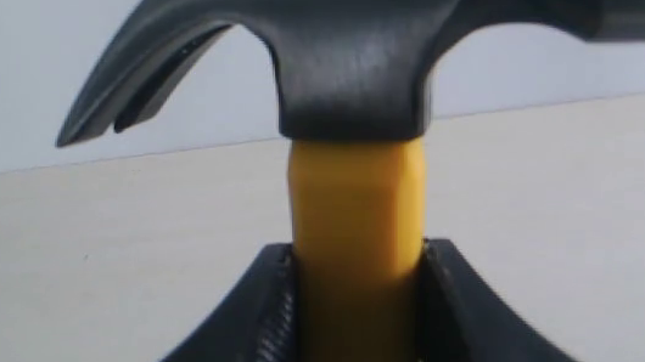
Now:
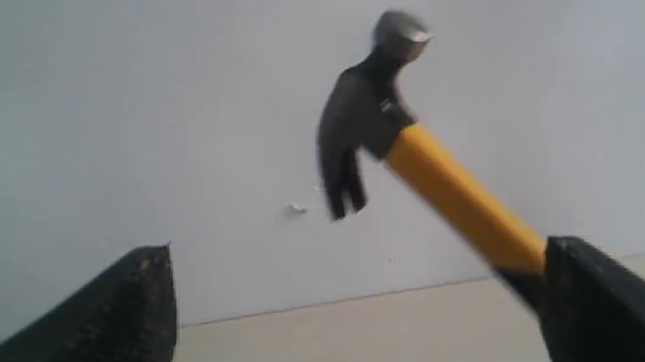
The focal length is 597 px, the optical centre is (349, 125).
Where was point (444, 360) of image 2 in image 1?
[487, 191]
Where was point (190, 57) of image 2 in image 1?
out of view
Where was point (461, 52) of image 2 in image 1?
out of view
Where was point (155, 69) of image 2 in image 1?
out of view
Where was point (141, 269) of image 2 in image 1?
on the gripper
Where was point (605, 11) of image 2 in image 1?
out of view
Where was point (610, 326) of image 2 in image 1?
on the gripper
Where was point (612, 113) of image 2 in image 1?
out of view
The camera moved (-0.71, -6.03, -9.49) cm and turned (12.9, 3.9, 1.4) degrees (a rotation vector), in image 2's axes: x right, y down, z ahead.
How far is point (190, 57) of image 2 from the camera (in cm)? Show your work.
Match in image 1: out of view, so can't triangulate
Depth by eye: about 49.3 cm
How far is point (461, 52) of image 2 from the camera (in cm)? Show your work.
Match in image 1: out of view, so can't triangulate
Depth by eye: about 52.1 cm
